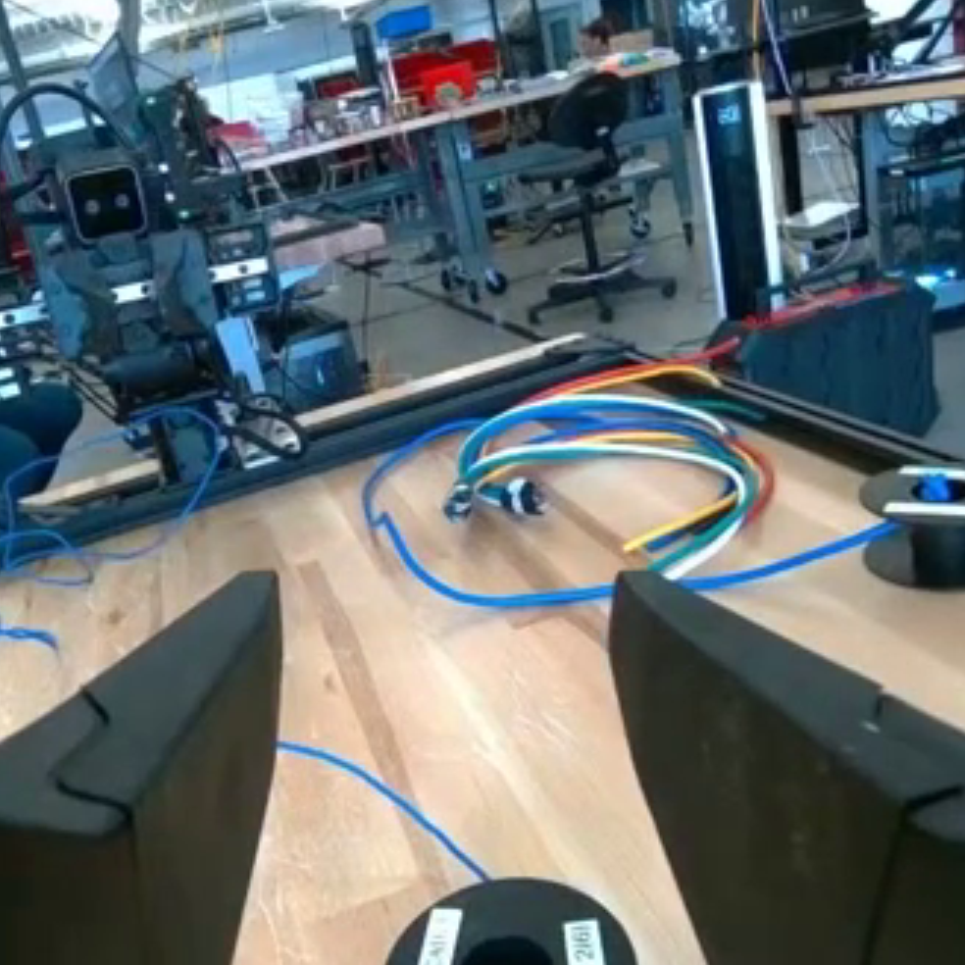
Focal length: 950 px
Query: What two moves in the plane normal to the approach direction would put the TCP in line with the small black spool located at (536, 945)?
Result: right by 0.037 meters, then down by 0.160 meters
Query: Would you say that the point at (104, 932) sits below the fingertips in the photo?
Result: yes
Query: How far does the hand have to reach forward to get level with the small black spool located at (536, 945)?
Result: roughly 0.097 meters
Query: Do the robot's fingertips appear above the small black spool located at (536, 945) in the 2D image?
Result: yes
